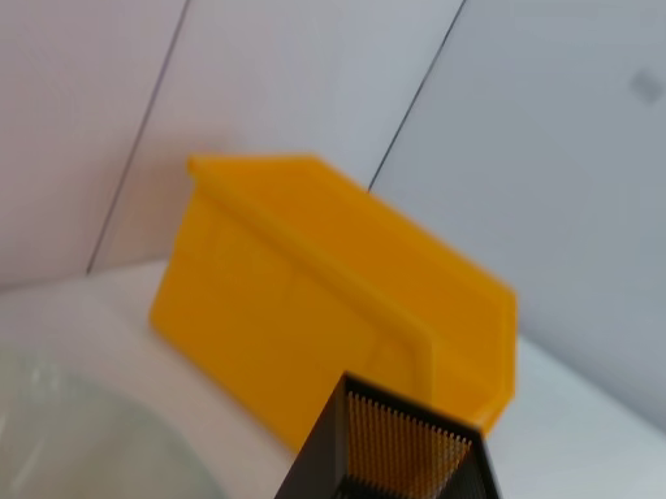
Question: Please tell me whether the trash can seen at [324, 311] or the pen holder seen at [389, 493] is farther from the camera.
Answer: the trash can

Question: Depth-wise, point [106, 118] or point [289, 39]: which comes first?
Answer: point [106, 118]

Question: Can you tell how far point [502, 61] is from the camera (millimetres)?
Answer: about 795 millimetres

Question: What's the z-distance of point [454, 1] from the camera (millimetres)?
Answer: about 783 millimetres

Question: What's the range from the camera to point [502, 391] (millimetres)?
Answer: about 520 millimetres

